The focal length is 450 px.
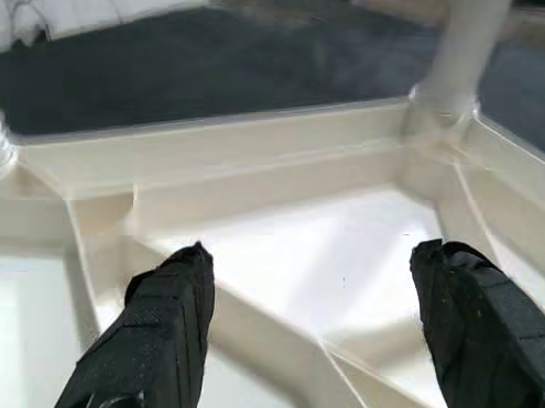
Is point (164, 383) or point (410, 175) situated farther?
point (410, 175)

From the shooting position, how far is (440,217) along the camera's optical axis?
258 millimetres

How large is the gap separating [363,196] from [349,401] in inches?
5.60

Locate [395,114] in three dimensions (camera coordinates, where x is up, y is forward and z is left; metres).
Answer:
(0.058, 0.294, -0.081)

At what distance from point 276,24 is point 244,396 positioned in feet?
1.574

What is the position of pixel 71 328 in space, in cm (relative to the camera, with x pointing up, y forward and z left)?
(-4.8, 17.2, 7.8)

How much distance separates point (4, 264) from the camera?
0.625 ft

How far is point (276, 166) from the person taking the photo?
0.789 feet

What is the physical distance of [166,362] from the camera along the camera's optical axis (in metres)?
0.065

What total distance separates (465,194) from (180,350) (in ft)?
0.728

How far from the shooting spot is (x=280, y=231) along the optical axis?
0.228 meters

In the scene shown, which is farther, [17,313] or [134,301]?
[17,313]

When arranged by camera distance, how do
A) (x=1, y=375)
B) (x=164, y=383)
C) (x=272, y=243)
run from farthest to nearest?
(x=272, y=243) > (x=1, y=375) > (x=164, y=383)

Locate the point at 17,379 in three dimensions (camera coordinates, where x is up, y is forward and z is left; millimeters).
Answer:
(-62, 155, 90)

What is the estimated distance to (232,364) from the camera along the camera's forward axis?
165 mm

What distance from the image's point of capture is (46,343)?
6.55 inches

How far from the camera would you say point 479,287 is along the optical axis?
0.074m

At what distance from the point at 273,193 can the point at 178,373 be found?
176mm

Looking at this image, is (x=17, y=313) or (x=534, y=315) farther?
(x=17, y=313)

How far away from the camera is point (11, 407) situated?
147 mm

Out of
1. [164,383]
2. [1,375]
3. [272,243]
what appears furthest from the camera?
[272,243]

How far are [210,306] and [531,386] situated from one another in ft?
0.216

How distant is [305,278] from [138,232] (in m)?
0.080
